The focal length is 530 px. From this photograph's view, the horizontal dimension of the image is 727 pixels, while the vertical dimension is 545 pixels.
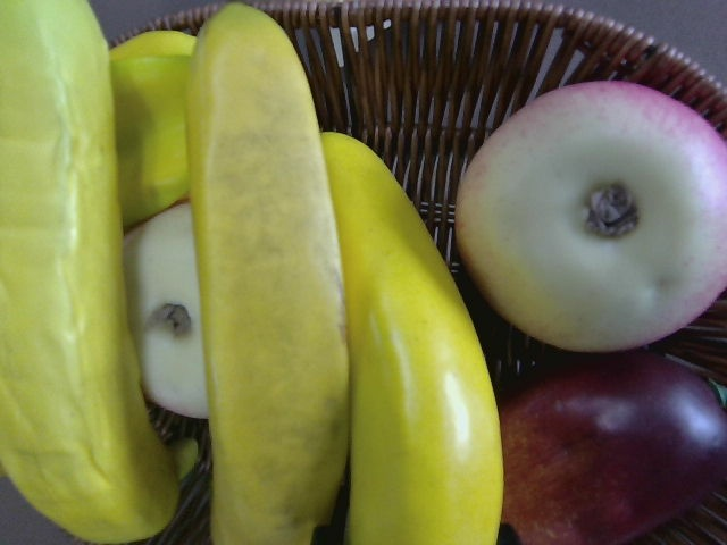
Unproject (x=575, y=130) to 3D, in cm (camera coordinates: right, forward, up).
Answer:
(5.6, 13.9, 3.7)

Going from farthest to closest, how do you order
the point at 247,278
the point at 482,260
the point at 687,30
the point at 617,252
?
the point at 687,30 > the point at 482,260 > the point at 617,252 > the point at 247,278

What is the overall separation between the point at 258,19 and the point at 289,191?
0.05m

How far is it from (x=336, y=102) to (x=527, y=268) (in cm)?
11.1

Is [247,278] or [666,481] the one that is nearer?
[247,278]

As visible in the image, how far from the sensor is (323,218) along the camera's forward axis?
0.380ft

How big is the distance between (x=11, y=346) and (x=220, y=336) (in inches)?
2.36

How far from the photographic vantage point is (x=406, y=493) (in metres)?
0.11

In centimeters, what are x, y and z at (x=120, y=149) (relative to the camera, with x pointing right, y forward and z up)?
(-7.7, 16.6, 3.8)

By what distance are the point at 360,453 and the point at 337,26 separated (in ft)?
0.49

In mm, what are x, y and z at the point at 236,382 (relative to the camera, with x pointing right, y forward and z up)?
(-28, 113, -24)

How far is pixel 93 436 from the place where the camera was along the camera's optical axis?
0.438 feet

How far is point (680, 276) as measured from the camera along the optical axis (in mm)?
134

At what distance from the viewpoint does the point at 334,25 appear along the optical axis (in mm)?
189

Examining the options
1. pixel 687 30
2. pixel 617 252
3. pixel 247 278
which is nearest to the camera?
pixel 247 278

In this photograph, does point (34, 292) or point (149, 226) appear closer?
point (34, 292)

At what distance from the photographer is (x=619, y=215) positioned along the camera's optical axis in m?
0.13

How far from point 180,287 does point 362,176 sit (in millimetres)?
63

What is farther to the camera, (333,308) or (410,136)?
(410,136)

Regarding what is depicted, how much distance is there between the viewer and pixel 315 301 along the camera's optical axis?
0.11 metres

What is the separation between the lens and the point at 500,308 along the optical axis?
0.527 feet

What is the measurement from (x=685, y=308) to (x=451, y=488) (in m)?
0.08

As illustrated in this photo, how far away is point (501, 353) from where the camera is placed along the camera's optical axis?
0.21 meters
